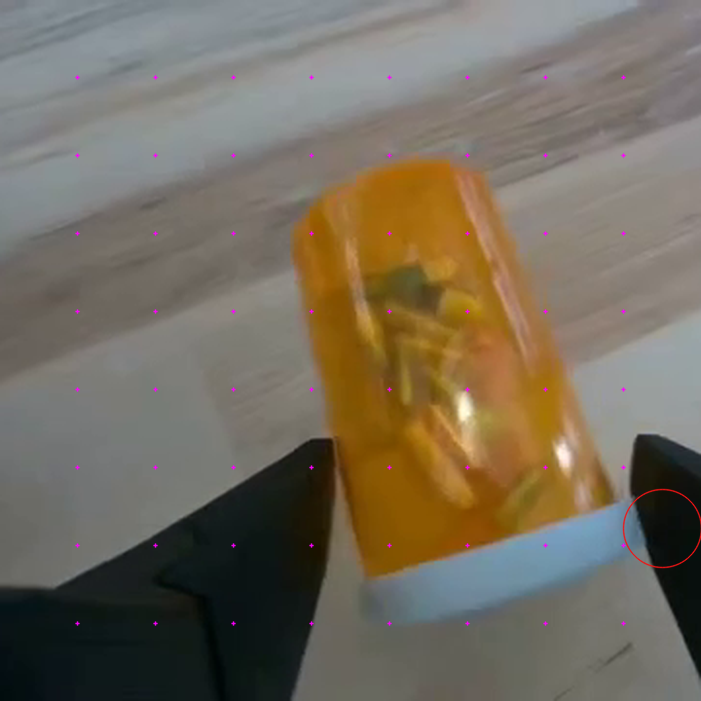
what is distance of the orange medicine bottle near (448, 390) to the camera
9.4 centimetres.
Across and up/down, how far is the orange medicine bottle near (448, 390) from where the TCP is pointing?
Left 0.7 centimetres, up 1.9 centimetres.
